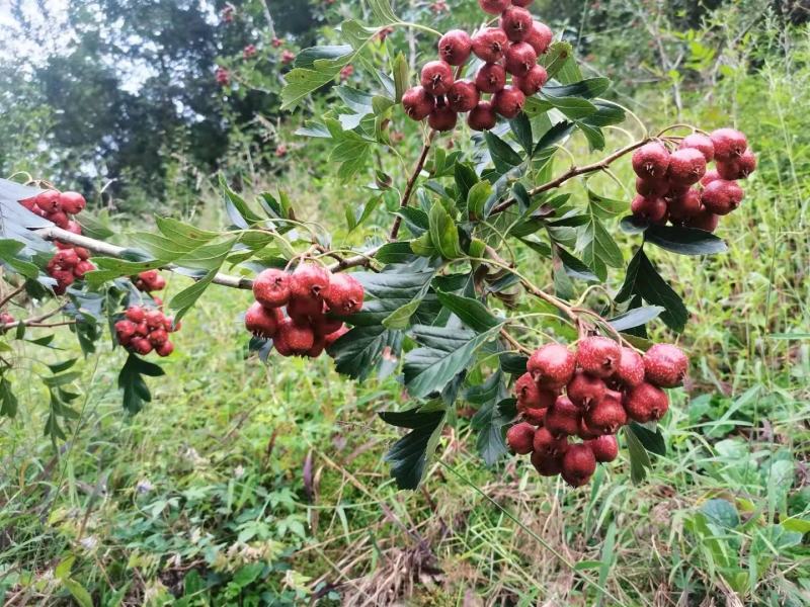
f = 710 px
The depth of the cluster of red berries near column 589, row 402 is 31.5 cm.
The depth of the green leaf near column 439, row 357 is 34.9 cm.
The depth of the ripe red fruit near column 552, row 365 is 31.2 cm.
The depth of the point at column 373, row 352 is 37.5 cm.
